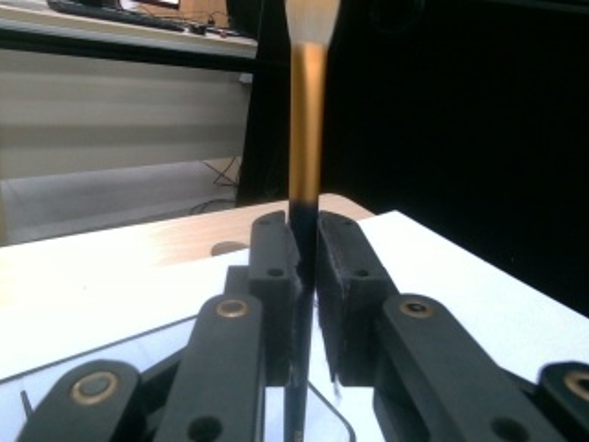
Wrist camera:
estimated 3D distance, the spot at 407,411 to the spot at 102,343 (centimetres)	22.1
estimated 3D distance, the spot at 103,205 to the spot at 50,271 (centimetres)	149.7
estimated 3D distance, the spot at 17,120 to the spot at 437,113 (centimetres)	122.2
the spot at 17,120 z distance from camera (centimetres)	113.3
